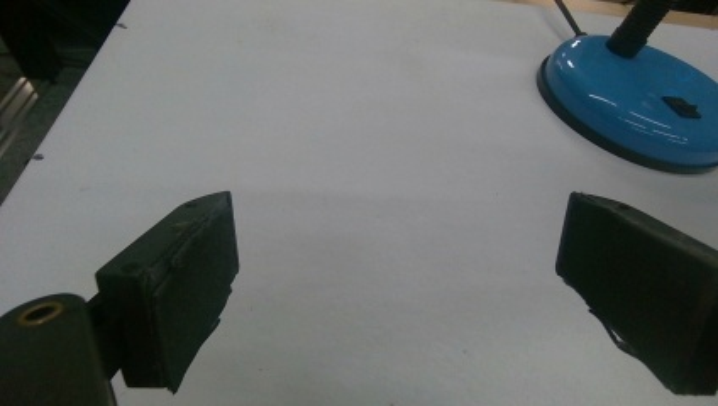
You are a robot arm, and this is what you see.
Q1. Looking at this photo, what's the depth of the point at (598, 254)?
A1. ~8.4 cm.

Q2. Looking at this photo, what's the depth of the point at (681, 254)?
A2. ~6.7 cm.

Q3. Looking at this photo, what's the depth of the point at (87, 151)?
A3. ~17.8 cm.

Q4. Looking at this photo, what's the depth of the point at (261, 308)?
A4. ~14.3 cm.

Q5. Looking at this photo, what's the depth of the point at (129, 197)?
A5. ~16.5 cm.

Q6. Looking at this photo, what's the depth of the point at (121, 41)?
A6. ~23.9 cm.

